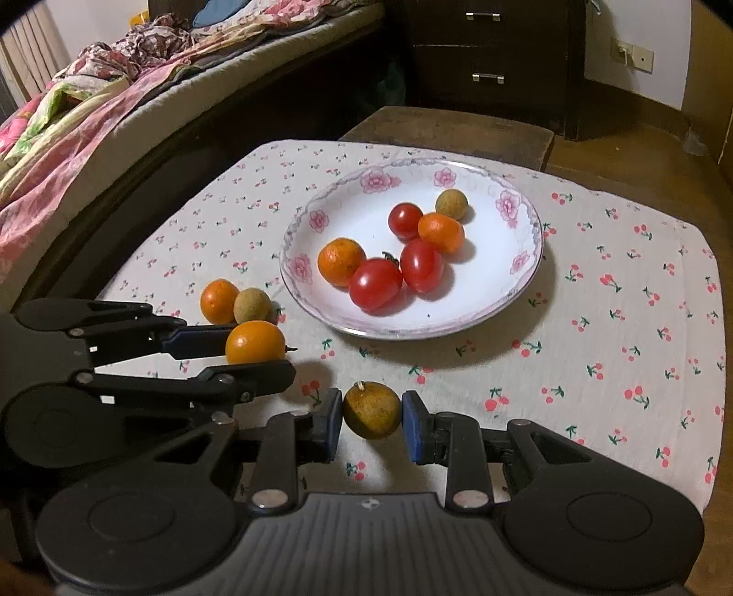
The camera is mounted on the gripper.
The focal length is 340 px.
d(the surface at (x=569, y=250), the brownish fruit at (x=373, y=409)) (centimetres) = 20.1
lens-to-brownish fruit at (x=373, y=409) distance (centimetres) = 13.4
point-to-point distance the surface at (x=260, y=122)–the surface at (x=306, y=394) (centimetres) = 52.4
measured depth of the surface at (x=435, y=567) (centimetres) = 4.0
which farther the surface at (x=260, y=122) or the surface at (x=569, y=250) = surface at (x=260, y=122)
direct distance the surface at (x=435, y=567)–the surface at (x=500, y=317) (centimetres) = 19.0
